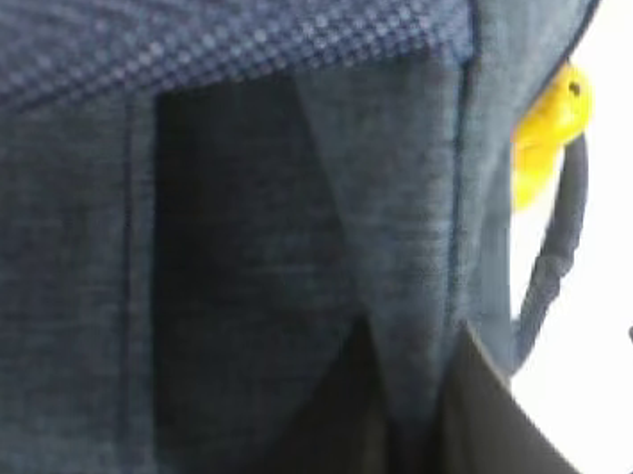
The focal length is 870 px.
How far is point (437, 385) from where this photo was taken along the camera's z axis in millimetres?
98

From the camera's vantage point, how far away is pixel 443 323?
10.2 centimetres

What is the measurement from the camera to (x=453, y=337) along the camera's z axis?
0.104m

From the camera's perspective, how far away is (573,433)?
42.8 centimetres

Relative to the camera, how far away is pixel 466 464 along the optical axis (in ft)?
0.270

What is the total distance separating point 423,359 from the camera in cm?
10.6

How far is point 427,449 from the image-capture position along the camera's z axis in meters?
0.094
